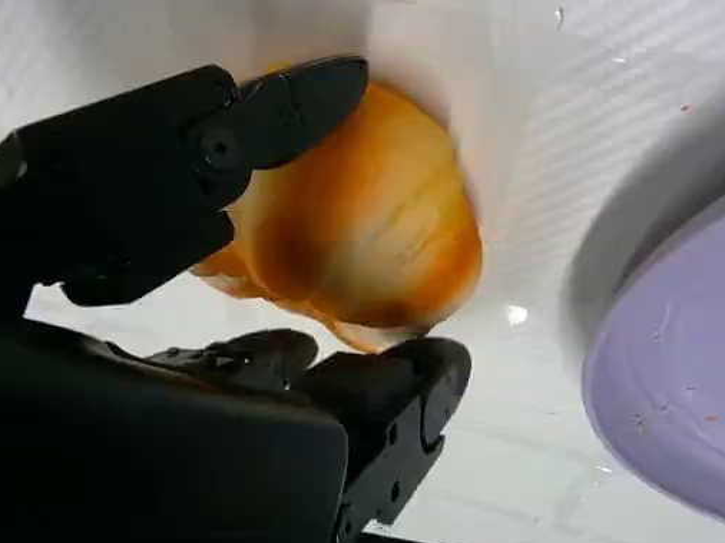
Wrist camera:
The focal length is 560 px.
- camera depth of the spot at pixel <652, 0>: 11.5 centimetres
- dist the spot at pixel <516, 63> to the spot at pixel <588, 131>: 2.5 centimetres
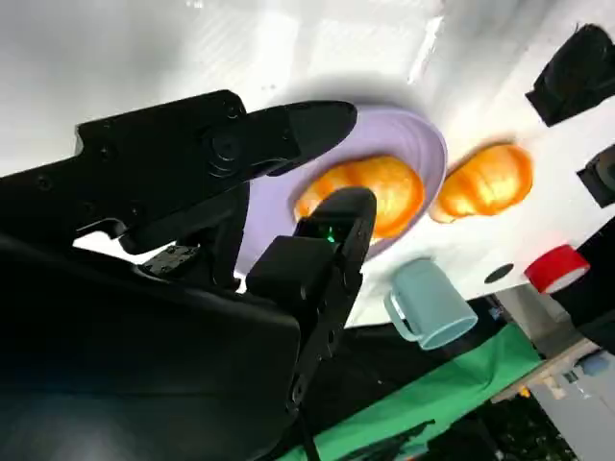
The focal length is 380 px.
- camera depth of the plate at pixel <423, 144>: 29.5 centimetres
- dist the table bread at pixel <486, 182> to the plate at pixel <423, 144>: 8.3 centimetres
